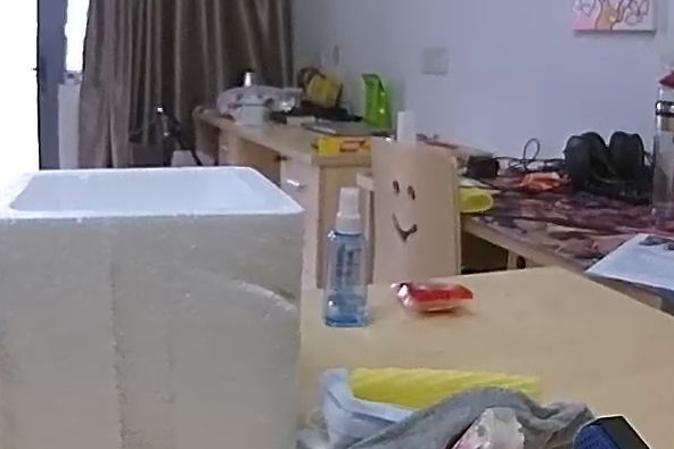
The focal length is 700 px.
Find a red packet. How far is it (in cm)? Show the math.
Pixel: (433, 298)
Edges: (397, 298), (473, 298)
Apparent span = 473 − 397 = 76 px
Actual span ≈ 7.6 cm
Distance from the camera = focal length × actual span ÷ apparent span = 700 × 7.6 ÷ 76 = 70.0 cm
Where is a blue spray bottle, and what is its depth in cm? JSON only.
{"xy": [347, 264], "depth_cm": 64.2}
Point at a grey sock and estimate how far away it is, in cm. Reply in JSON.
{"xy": [427, 440], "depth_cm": 33.7}
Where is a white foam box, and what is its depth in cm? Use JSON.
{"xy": [142, 315], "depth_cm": 36.3}
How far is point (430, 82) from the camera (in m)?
2.405
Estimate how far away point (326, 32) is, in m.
3.369
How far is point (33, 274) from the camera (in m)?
0.346
